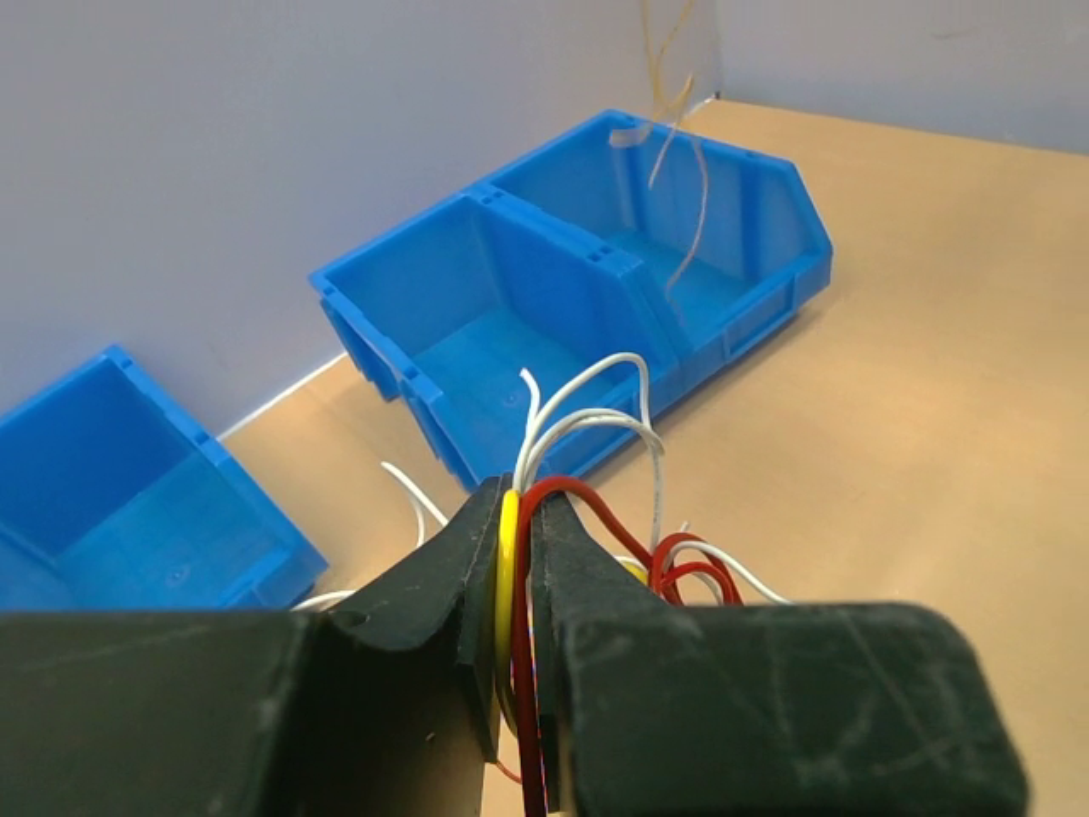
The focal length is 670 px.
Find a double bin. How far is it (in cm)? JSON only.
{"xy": [511, 220], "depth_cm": 49.1}
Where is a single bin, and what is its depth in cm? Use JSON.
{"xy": [51, 424], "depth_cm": 47.5}
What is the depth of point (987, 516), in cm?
36.8
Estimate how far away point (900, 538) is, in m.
0.370
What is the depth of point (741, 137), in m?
0.727
